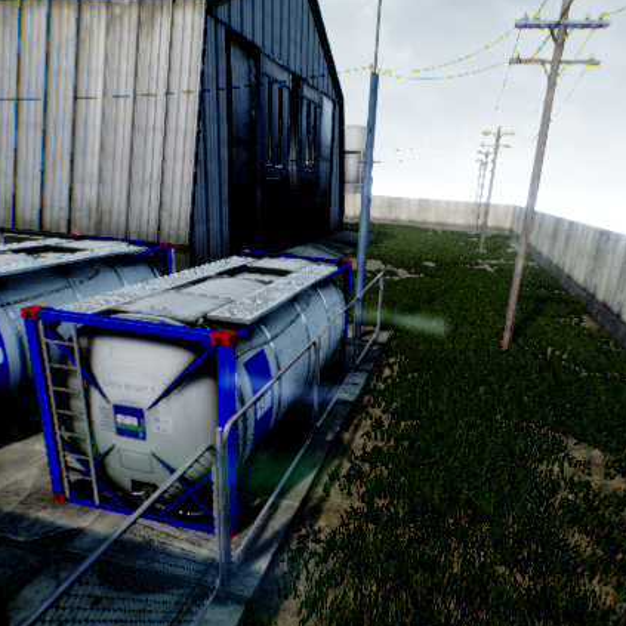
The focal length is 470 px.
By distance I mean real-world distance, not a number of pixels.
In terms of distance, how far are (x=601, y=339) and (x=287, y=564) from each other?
48.6ft

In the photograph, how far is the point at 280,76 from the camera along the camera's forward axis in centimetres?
2843

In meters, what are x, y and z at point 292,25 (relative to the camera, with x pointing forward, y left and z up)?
(29.74, 1.05, 16.90)

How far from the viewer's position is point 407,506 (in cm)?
759

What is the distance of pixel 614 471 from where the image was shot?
8497 mm

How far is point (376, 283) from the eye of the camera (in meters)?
23.4

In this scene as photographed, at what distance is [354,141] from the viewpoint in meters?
68.6

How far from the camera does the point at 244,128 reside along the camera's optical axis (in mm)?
26244

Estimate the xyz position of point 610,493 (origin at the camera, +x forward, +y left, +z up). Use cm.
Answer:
(733, -499, -302)

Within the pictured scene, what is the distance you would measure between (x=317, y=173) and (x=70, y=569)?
34.1 metres

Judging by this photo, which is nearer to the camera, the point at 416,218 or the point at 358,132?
the point at 416,218

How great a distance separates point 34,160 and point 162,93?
22.1 feet

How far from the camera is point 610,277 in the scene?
1853cm

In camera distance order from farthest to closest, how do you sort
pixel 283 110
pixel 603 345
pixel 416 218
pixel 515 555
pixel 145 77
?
pixel 416 218
pixel 283 110
pixel 145 77
pixel 603 345
pixel 515 555

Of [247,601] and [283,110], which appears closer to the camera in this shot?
[247,601]

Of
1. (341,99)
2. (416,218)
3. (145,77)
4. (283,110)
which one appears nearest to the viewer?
(145,77)

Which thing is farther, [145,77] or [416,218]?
[416,218]

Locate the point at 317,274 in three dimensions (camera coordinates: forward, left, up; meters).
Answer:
(10.29, -0.14, 0.79)

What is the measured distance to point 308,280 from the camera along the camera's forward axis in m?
9.61

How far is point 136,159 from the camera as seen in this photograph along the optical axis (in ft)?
69.2

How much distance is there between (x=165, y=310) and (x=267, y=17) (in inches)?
972

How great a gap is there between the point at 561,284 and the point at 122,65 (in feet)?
80.4

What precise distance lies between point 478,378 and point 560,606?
777 cm
